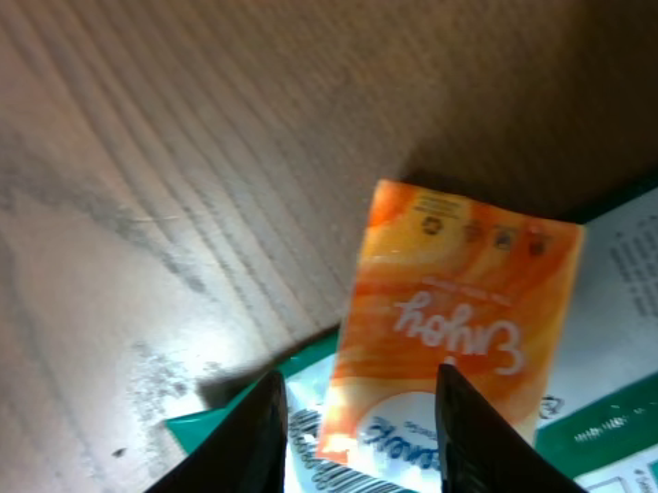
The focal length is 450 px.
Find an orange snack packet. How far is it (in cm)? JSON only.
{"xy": [468, 269], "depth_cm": 10.9}
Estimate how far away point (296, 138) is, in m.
0.139
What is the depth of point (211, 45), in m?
0.137
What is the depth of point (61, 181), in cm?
14.4
